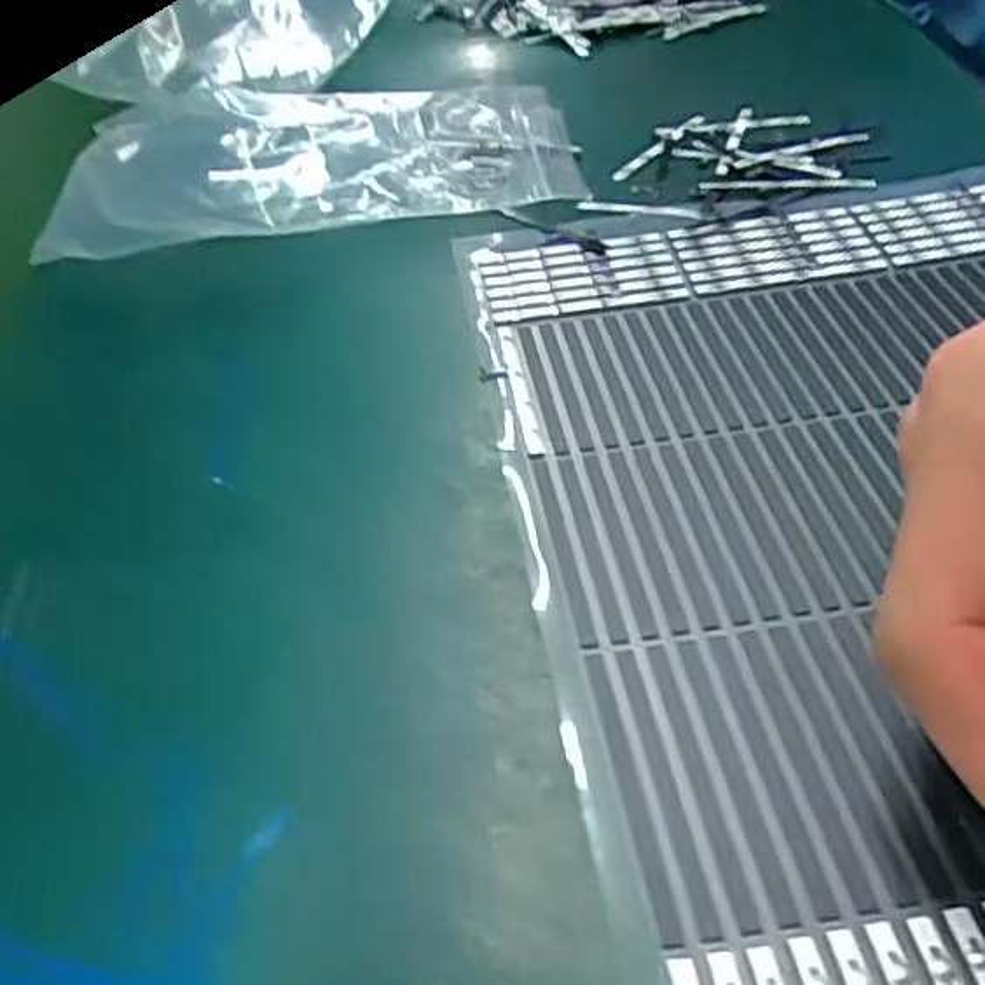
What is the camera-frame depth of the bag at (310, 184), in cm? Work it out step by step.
Edges: (42, 227), (578, 159)
Real span across the view: about 21.3 cm
Span in pixels = sqrt((578 - 42)^2 + (227 - 159)^2) = 540 px
Focal length: about 1000 px
Distance from the camera = focal length * real span / span in pixels = 1000 * 21.3 / 540 = 39.4 cm
